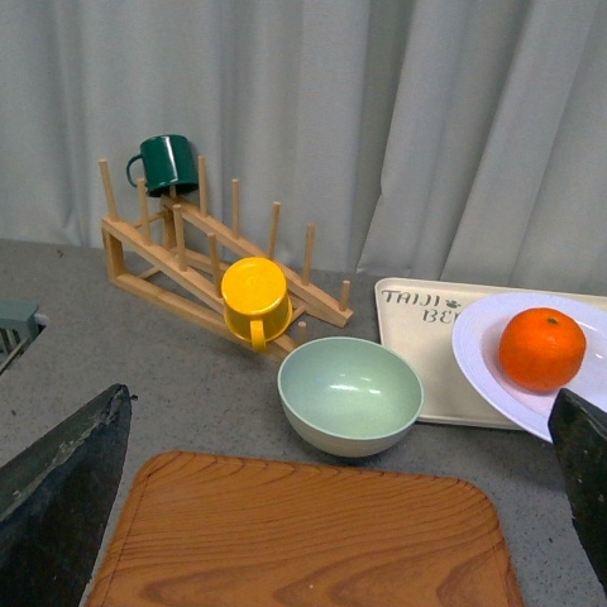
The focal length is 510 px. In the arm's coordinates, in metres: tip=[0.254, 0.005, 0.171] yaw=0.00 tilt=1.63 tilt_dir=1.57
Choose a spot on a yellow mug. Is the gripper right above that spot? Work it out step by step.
Yellow mug: pixel (254, 283)
Where the gripper would land: below the image
Offset right in the image ≈ -0.039 m
Offset up in the image ≈ 0.390 m
Image right, in the arm's axes = (cos(yaw), sin(yaw)) = (cos(0.00), sin(0.00)) = (1.000, 0.000)
Image up, in the arm's axes = (-sin(yaw), cos(yaw)) = (0.000, 1.000)
Move = offset right × image right + offset up × image up = -0.039 × (1.000, 0.000) + 0.390 × (0.000, 1.000) = (-0.039, 0.390) m
Target = tip + move = (0.254, 0.005) + (-0.039, 0.390) = (0.215, 0.395) m
Distance to move = √((-0.039)² + 0.390²) = 0.392 m
Lined up (within 0.02 m)? 0.392 ≥ 0.02, so no
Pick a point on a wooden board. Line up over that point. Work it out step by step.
Wooden board: pixel (215, 530)
Where the gripper would land: below the image
Offset right in the image ≈ -0.058 m
Offset up in the image ≈ 0.189 m
Image right, in the arm's axes = (cos(yaw), sin(yaw)) = (cos(0.00), sin(0.00)) = (1.000, 0.000)
Image up, in the arm's axes = (-sin(yaw), cos(yaw)) = (0.000, 1.000)
Move = offset right × image right + offset up × image up = -0.058 × (1.000, 0.000) + 0.189 × (0.000, 1.000) = (-0.058, 0.189) m
Target = tip + move = (0.254, 0.005) + (-0.058, 0.189) = (0.196, 0.194) m
Distance to move = √((-0.058)² + 0.189²) = 0.198 m
Lined up before moving (within 0.02 m)? 0.198 ≥ 0.02, so no
